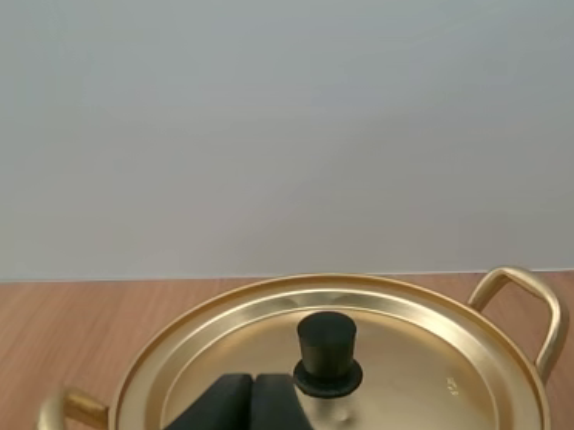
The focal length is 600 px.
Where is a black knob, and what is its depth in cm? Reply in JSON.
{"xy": [329, 372], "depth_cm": 23.0}
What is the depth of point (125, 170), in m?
0.408
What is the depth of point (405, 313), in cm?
28.9
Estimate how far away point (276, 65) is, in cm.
37.1
